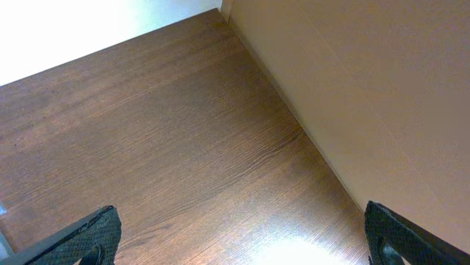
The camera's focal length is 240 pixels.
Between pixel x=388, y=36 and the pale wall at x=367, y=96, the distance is 10.8cm.
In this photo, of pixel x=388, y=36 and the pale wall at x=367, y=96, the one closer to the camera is pixel x=388, y=36.
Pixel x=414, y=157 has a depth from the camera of 40.4cm.
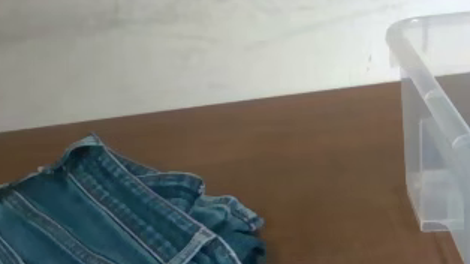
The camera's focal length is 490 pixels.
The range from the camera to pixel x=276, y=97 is 63.2cm.
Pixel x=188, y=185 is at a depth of 41.0cm.
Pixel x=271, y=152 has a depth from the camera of 50.7cm.
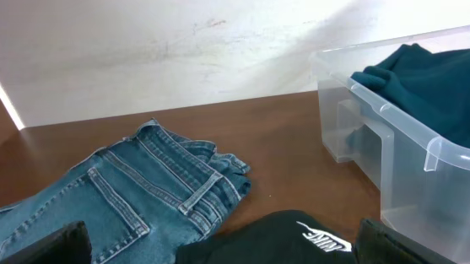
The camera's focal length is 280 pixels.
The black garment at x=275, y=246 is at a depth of 23.1cm.
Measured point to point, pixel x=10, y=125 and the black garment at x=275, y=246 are 72.2cm apart.
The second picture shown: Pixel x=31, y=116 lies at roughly 65.9cm from the camera.
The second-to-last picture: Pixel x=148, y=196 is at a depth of 37.9cm.
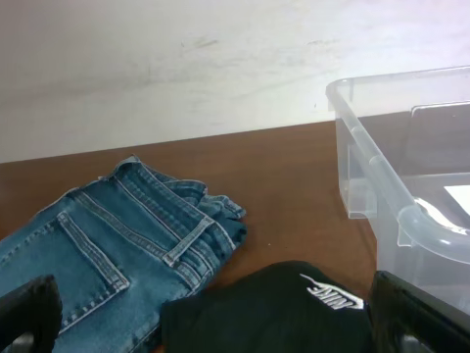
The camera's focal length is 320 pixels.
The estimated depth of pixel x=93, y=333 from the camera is 24.0cm.
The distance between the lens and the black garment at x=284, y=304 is 23.4cm.
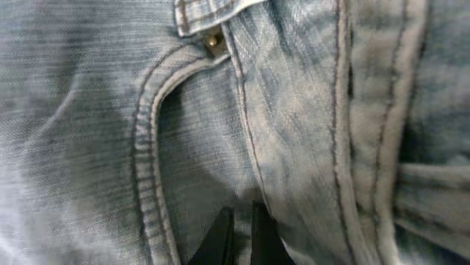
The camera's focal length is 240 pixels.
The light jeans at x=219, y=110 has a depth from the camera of 9.1cm.
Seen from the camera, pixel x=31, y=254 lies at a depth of 9.3cm.
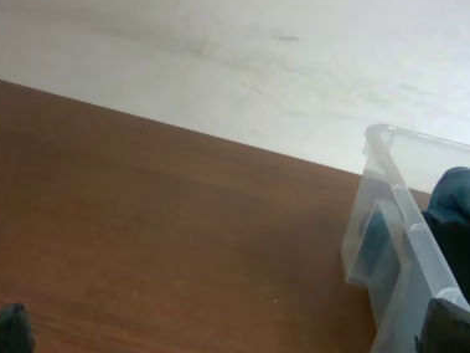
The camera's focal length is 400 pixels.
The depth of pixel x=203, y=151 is 58.9cm.
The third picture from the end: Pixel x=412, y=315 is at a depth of 7.7cm.
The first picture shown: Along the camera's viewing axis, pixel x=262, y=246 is 48.6cm out.
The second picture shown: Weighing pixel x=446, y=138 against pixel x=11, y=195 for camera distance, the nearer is pixel x=446, y=138.
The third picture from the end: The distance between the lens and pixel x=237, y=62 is 57.1cm.
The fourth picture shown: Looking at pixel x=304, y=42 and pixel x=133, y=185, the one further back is pixel x=304, y=42.
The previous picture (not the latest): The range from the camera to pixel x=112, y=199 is 9.2cm.
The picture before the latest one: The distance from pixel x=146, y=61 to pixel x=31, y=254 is 8.8cm.
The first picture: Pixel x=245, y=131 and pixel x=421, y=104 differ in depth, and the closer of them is pixel x=421, y=104.
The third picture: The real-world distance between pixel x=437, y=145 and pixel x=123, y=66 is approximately 58.2cm.
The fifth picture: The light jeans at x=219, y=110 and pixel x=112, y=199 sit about 5.4cm from each other.
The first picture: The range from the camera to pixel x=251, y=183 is 52.4cm.
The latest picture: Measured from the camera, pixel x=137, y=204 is 43.8cm away.
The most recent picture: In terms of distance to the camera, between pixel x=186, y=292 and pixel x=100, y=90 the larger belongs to pixel x=100, y=90.
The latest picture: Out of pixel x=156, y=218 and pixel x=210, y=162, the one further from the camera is pixel x=210, y=162.
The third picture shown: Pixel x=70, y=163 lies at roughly 48.7cm from the camera.
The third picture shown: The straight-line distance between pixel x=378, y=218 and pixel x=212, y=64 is 43.1cm.
